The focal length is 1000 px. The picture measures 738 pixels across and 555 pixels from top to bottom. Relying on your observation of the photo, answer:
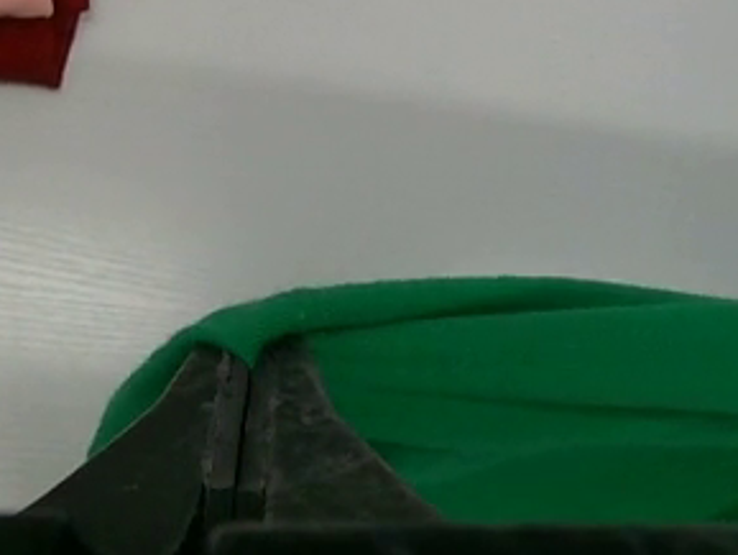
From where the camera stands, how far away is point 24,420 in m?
0.470

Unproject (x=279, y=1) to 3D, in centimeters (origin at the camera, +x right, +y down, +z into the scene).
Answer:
(-4.8, -14.6, 52.3)

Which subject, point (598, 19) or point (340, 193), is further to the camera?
point (598, 19)

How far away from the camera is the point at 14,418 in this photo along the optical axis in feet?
1.539

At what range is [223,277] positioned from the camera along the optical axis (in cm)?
50.0

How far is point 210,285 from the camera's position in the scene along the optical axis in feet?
1.634

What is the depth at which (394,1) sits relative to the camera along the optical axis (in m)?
0.537

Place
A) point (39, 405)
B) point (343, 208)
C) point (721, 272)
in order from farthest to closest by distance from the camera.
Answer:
point (721, 272), point (343, 208), point (39, 405)

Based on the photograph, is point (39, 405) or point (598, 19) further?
point (598, 19)

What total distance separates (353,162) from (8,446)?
221 millimetres

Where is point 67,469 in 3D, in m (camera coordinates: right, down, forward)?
(-0.144, 0.091, 0.472)

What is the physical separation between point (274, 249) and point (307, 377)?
389 mm

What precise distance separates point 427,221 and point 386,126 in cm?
5.4

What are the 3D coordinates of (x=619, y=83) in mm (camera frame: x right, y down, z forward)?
(138, -108, 559)

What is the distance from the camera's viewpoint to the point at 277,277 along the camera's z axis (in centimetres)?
50.5

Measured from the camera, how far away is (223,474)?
0.091 metres

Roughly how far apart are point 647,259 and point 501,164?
3.70 inches

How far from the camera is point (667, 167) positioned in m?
0.558

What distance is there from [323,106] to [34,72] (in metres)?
0.147

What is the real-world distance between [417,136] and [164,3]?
0.150 m

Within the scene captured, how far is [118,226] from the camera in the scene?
49.2cm

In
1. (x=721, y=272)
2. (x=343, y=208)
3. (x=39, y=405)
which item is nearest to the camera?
(x=39, y=405)
